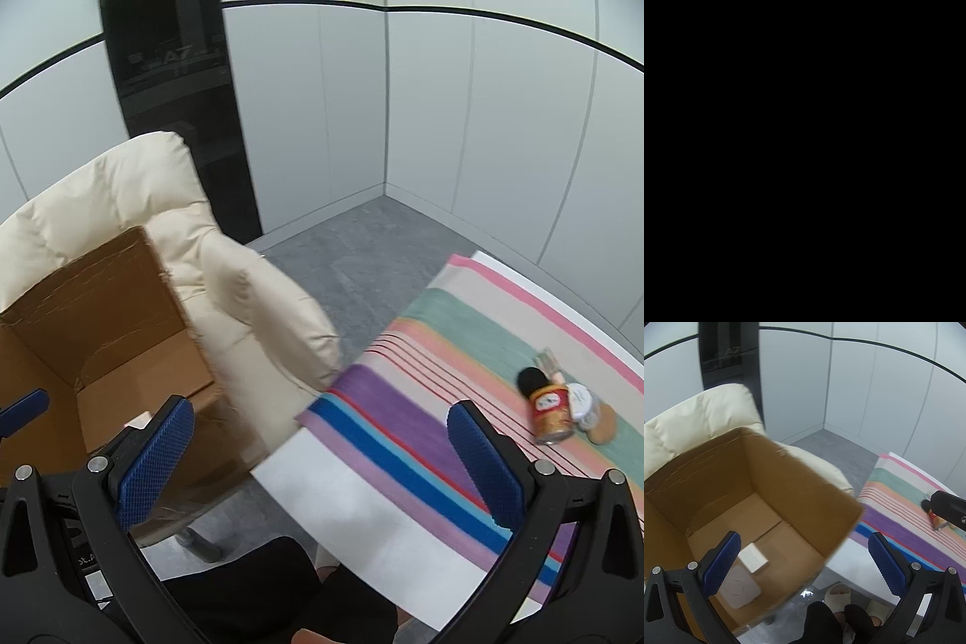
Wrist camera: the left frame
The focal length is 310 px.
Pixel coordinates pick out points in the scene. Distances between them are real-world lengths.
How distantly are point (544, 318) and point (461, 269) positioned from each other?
0.174m

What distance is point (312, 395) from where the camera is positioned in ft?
1.396

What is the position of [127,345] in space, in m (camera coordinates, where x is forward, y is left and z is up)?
(0.442, 0.329, -0.042)

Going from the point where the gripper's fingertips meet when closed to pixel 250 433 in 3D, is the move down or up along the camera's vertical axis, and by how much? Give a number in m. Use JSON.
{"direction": "down", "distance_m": 0.067}

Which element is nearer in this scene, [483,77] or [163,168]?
[163,168]

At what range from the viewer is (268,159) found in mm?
1023

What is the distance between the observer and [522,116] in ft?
2.365

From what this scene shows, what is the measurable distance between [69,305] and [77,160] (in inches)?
24.28

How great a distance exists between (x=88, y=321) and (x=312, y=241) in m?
1.069

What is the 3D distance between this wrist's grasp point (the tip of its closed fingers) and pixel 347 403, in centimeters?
24.3

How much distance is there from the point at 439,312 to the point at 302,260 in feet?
2.893

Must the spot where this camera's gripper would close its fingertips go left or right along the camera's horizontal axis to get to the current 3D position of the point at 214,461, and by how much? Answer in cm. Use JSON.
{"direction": "left", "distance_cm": 9.6}

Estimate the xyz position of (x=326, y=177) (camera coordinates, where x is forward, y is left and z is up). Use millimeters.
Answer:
(1254, -22, 645)

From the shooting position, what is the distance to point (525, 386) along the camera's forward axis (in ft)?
1.116

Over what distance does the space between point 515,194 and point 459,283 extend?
833mm

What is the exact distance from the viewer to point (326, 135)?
110.1 cm

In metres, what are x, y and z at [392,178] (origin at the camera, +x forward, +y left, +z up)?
(1.449, -0.373, 0.753)

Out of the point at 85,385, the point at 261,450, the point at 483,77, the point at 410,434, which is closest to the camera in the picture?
the point at 261,450

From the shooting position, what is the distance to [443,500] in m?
0.276

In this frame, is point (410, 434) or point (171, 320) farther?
point (171, 320)

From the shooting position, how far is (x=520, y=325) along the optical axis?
41.5 cm

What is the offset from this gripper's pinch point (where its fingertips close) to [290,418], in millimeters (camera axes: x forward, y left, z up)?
(275, 42, -101)

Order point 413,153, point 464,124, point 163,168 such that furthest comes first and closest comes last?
1. point 413,153
2. point 464,124
3. point 163,168

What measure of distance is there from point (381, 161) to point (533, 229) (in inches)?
32.58

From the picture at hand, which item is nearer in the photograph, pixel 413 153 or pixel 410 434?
pixel 410 434

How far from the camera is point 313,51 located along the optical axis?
79.1 cm

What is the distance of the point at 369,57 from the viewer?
928 millimetres
